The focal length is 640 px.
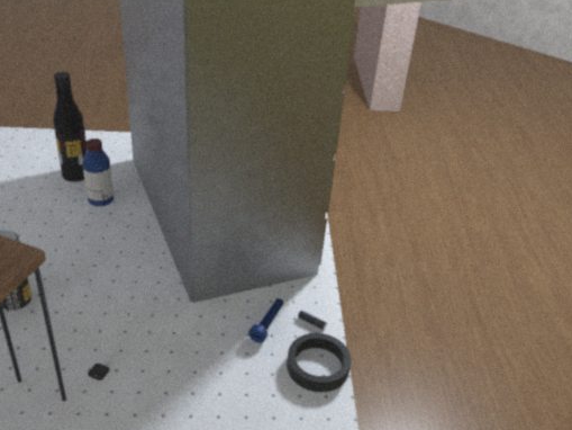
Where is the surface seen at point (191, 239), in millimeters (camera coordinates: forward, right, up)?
(1015, -150, -38)

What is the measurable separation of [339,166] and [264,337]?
1.733 metres

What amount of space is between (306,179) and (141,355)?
37.9 cm

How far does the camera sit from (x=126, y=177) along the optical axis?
1389mm

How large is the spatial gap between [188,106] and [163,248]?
40.1 cm

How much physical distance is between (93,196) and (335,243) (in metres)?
1.143

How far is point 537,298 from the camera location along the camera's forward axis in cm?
211.5

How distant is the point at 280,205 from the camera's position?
1.046 meters

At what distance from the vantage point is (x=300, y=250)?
3.690 feet

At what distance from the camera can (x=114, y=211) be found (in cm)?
128.9

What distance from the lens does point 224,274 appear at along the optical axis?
42.77 inches

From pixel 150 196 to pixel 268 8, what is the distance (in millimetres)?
581

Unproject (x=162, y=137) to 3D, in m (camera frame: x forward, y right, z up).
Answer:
(1.075, -0.208, 0.129)

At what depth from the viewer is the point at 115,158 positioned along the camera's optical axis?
4.747 feet

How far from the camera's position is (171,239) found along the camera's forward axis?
1.164 metres

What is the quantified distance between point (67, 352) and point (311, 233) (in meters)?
0.441

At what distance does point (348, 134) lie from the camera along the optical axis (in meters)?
2.909

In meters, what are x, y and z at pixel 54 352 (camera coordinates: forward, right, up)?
(0.857, -0.312, -0.185)
